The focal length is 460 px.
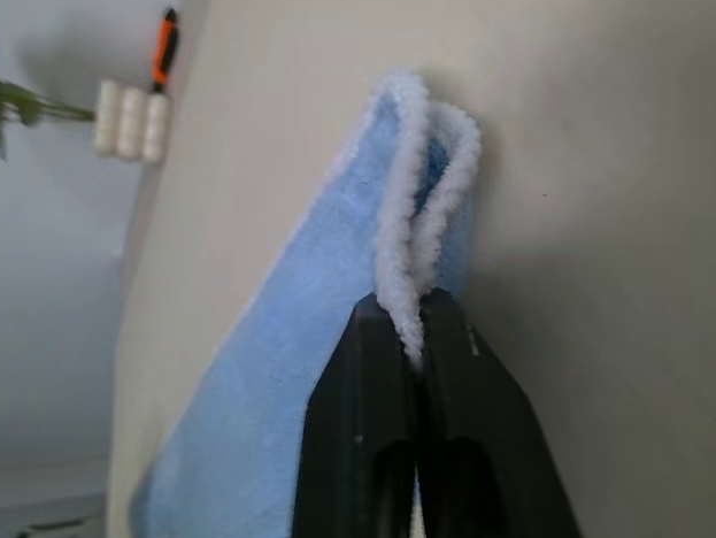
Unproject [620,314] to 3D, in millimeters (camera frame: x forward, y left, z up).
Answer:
(72, -41, -7)

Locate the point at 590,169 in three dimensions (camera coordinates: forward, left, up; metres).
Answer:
(0.077, -0.039, 0.017)

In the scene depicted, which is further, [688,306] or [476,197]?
[476,197]

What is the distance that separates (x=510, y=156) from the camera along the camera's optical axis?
90 mm

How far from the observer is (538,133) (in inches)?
3.38

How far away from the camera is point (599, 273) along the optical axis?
74 millimetres

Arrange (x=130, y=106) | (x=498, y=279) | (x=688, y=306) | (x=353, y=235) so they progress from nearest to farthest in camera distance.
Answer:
(x=688, y=306) < (x=498, y=279) < (x=353, y=235) < (x=130, y=106)

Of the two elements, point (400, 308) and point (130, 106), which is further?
point (130, 106)

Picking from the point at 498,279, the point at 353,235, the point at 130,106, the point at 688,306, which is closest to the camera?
the point at 688,306

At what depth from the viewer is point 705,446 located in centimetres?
6.2

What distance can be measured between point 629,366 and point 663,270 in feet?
0.051

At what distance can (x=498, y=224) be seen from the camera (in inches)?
3.55

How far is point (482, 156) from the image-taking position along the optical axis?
3.67 inches

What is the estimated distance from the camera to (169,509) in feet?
1.009

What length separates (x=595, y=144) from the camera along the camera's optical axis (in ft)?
0.252

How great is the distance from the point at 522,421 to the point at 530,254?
0.035 m

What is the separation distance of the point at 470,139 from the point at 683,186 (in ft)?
0.129

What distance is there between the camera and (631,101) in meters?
0.073

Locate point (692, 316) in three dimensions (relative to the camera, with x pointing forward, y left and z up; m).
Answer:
(0.064, -0.047, -0.007)

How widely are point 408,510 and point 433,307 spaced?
30 millimetres

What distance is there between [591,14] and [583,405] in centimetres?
6.8

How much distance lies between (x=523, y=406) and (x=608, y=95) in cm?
5.3

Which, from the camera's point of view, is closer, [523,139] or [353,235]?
[523,139]
